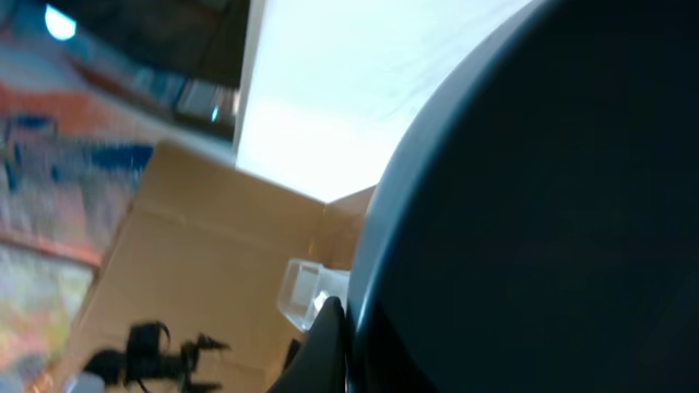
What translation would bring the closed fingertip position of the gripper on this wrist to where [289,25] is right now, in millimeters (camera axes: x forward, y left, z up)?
(333, 68, 240)

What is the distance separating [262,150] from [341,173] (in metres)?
0.234

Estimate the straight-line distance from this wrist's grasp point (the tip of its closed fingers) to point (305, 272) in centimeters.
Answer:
90.2

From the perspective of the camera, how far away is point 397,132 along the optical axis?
0.591m

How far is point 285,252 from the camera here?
126.3 cm

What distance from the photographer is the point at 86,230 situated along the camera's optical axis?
107.1 centimetres

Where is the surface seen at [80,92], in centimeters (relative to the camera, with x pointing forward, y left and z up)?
(110.6, 83.9, 32.4)

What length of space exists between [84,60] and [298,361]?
1359 mm

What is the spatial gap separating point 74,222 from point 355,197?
0.854 metres

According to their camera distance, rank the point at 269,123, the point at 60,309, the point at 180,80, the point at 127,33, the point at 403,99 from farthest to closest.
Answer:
the point at 127,33
the point at 60,309
the point at 180,80
the point at 269,123
the point at 403,99

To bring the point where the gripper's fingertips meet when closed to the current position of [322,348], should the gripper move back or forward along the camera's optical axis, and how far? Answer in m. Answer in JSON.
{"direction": "back", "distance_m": 0.027}

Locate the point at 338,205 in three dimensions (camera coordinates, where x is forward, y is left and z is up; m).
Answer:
(1.168, 0.027, -0.035)

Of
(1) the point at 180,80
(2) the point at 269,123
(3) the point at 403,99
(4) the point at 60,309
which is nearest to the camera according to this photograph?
(3) the point at 403,99

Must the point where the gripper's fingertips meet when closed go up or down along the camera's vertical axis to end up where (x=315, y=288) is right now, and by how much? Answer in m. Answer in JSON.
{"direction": "down", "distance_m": 0.210}

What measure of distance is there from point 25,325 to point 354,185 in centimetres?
102.1

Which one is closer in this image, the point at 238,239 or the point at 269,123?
the point at 269,123

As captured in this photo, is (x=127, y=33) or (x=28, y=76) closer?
(x=28, y=76)

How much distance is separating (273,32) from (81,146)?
38.22 inches

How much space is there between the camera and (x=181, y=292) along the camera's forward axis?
1.129m

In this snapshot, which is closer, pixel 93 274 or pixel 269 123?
pixel 269 123

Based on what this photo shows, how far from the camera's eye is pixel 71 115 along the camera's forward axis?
3.577ft

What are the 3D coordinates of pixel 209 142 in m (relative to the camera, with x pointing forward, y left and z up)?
(1.206, 0.468, 0.180)

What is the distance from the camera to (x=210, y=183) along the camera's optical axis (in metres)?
1.205

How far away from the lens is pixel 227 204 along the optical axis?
3.990 ft

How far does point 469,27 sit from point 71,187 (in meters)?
1.214

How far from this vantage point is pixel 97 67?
108.1cm

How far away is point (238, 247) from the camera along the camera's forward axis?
47.65 inches
